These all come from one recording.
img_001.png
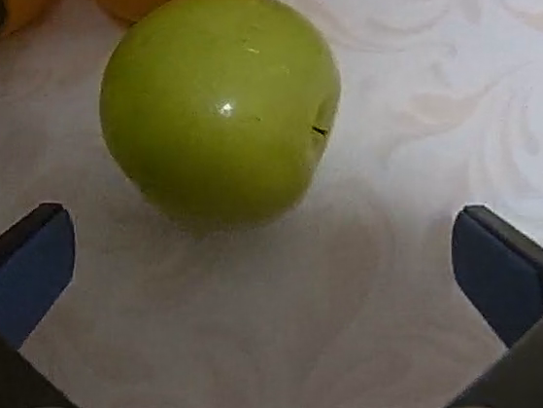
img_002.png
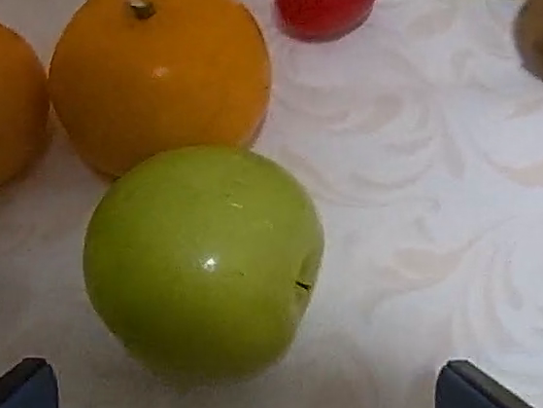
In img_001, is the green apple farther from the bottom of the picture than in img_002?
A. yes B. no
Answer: A.
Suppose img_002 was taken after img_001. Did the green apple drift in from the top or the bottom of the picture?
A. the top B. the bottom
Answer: A.
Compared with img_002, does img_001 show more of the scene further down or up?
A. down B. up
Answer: A.
